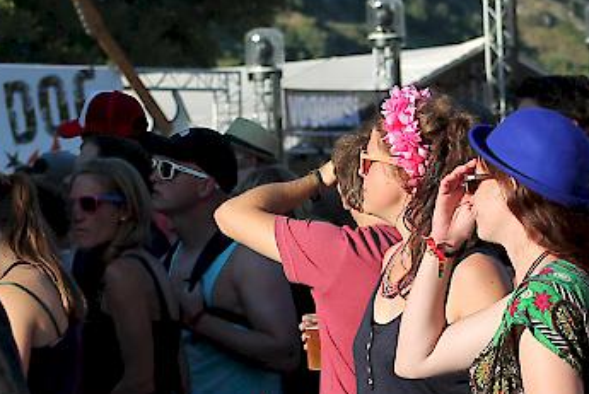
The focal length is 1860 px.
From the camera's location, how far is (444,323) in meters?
3.76

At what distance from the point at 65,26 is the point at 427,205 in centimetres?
2846

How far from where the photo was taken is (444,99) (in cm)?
425

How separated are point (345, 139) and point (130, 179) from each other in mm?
815

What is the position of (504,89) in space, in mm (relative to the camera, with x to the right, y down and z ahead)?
(2437, -1248, 21637)

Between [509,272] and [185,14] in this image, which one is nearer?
[509,272]

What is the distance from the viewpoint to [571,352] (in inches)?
124

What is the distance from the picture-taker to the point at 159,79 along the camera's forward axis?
83.7 feet

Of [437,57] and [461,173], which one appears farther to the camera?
[437,57]

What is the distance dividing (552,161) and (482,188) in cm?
17

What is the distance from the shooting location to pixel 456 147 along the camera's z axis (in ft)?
13.5

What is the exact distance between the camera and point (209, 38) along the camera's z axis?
36147 millimetres

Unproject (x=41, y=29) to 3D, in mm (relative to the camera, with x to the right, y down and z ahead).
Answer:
(-4234, -2804, 31207)

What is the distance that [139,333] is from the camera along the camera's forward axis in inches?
204

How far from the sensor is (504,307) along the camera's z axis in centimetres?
345

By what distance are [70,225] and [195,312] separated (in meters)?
0.52

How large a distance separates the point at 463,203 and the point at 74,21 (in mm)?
28929

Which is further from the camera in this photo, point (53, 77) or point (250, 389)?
point (53, 77)

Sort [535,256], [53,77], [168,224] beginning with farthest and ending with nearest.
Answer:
1. [53,77]
2. [168,224]
3. [535,256]

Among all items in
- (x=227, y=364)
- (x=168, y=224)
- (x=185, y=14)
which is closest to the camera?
(x=227, y=364)

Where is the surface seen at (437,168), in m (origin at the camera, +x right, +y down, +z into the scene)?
(0.32, -0.06, 4.12)

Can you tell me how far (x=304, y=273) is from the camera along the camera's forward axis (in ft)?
15.1

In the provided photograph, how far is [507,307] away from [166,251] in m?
3.23
